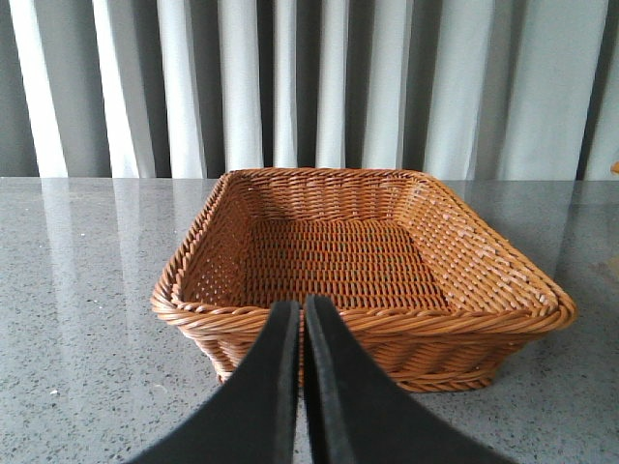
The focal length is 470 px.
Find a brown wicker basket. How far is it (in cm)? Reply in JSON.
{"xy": [428, 287], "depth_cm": 41.7}
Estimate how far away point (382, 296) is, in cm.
40.2
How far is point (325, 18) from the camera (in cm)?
69.5
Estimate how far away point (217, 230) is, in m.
0.412
